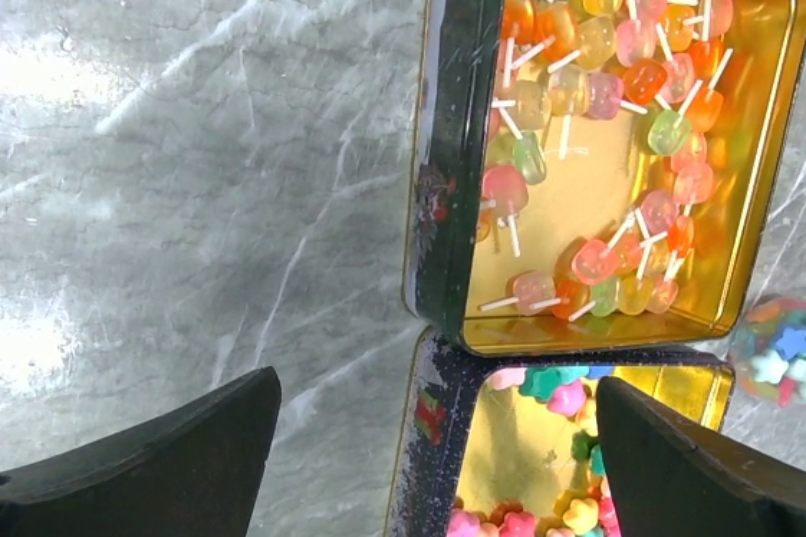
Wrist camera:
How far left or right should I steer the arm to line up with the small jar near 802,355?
Right 8.7 inches.
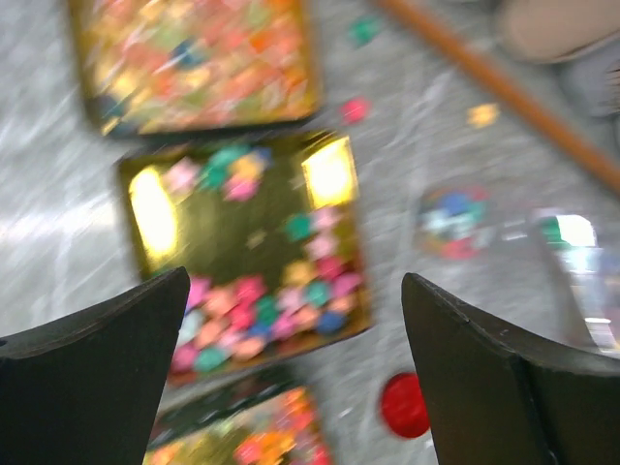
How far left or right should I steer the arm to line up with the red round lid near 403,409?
Right 4.0 inches.
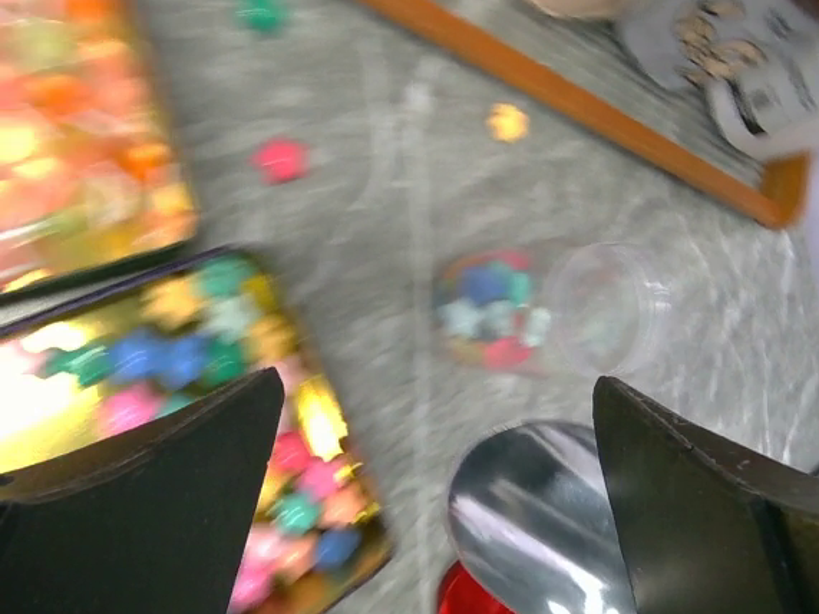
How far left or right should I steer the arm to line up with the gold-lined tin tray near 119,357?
Left 5.8 inches.
